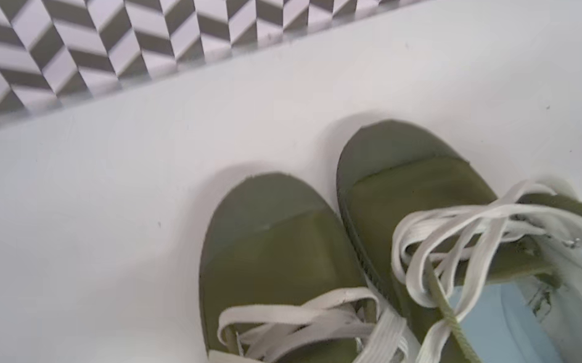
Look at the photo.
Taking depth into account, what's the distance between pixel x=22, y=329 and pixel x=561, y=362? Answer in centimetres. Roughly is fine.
~32 centimetres
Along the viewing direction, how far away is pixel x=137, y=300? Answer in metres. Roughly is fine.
It's about 0.26 metres away.
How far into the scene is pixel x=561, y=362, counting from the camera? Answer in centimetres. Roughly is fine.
It's about 22 centimetres away.
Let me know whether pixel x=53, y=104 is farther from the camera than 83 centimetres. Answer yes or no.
No.
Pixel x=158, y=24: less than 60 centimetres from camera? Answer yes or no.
Yes.
